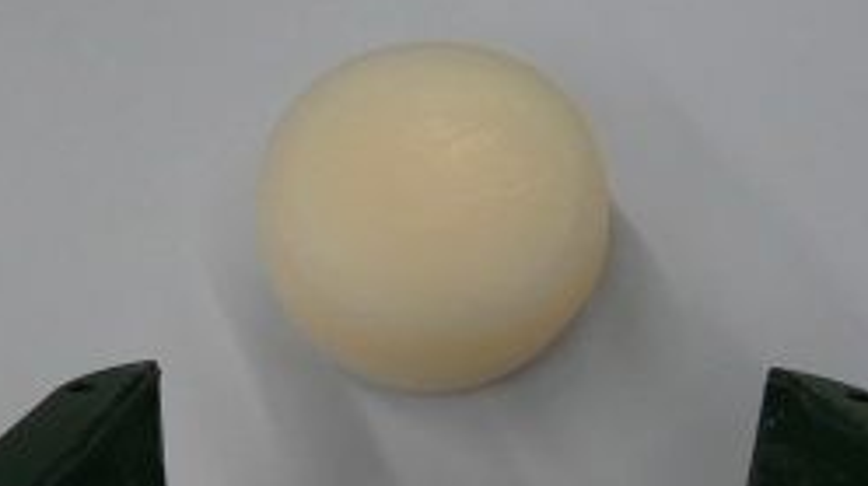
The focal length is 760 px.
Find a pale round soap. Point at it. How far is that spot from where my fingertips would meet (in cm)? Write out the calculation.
Where the fingertips would meet: pixel (439, 404), depth ≈ 11.2 cm
Pale round soap: pixel (428, 180), depth ≈ 12.8 cm
Forward = object depth - fingertip depth = 12.8 - 11.2 = 1.6 cm
Right of the fingertips ≈ -0.1 cm
Down from the fingertips ≈ -3.7 cm
Total distance = sqrt(forward^2 + right^2 + down^2) = sqrt(1.6^2 + (-0.1)^2 + (-3.7)^2) = 4.0 cm
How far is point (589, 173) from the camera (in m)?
0.133
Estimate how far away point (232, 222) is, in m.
0.172
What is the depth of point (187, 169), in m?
0.179
